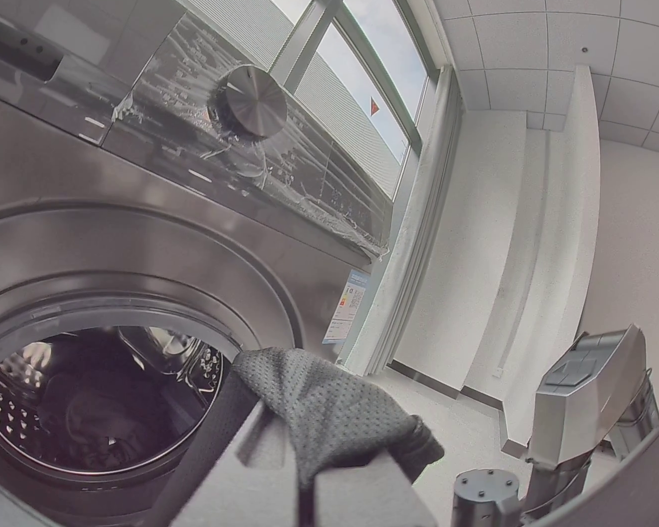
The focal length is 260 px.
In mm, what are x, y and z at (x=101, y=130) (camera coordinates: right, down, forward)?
(-132, -75, 104)

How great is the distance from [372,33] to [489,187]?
176.1 centimetres

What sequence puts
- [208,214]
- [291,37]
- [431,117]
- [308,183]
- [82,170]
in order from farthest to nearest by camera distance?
[431,117], [291,37], [308,183], [208,214], [82,170]

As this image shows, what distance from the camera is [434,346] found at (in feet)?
7.568

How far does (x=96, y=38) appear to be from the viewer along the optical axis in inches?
2.98

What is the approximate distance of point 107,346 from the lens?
14.49 inches

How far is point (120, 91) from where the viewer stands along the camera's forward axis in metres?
0.100

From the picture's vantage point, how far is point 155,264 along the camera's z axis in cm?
16.7

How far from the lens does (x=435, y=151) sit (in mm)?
1958

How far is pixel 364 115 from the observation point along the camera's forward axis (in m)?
1.525

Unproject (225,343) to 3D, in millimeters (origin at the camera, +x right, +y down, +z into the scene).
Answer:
(-97, 77, 231)

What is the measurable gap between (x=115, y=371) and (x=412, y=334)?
2.423 meters

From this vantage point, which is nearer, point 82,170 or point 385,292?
point 82,170

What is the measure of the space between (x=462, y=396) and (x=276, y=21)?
122.26 inches

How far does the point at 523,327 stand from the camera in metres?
2.091

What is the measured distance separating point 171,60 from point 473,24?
2.411 m

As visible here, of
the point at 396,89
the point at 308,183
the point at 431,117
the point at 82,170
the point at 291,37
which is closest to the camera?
the point at 82,170

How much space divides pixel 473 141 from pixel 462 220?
0.867m

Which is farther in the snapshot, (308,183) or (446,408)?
(446,408)

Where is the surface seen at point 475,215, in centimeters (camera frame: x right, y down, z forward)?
(140.6, -42.6, 230.2)

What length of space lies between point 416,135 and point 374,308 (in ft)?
4.984

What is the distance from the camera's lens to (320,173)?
25.2 cm

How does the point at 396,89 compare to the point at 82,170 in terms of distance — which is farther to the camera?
the point at 396,89
